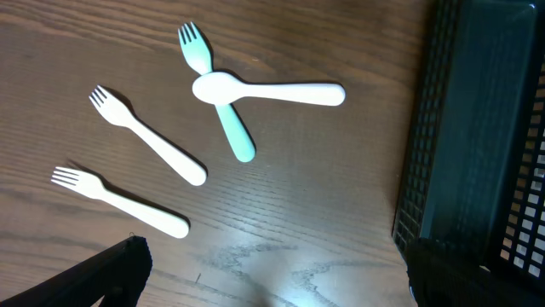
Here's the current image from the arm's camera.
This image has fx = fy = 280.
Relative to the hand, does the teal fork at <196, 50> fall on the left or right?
Left, as far as I can tell.
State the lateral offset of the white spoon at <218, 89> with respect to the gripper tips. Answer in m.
Just about 0.059 metres left.
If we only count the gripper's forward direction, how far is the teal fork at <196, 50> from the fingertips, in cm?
Approx. 23.4 centimetres.
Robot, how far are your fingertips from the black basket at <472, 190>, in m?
About 0.279 metres.
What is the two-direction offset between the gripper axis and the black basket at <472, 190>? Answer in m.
Shift 0.204 metres right and 0.087 metres down.
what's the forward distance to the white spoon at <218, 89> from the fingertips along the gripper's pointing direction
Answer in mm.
Estimated 220 millimetres.
